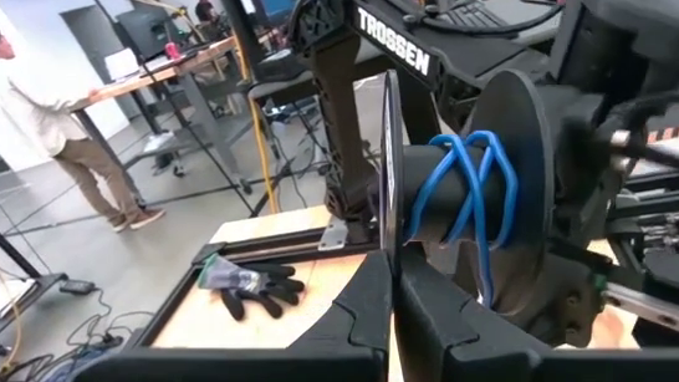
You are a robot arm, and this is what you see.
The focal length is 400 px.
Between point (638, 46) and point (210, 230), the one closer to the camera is point (638, 46).
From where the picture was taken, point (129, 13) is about 3.47 m away.
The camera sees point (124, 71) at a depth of 3.15 m.
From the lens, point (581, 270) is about 0.18 m away.
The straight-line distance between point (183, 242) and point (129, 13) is 2.17 m.
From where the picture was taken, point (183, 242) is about 2.59 m away.
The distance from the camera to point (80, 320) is 2.24 m.
